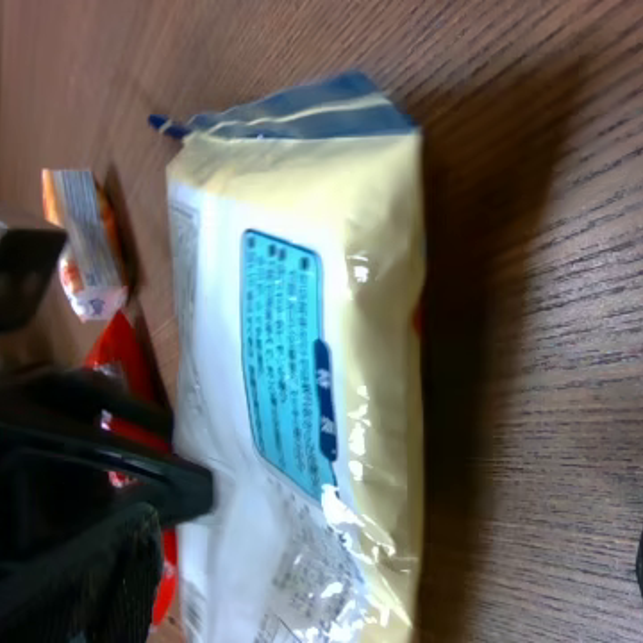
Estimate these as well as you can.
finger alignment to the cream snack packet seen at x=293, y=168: 24 mm left, 48 mm up
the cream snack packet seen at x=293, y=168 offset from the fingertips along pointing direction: 60 mm
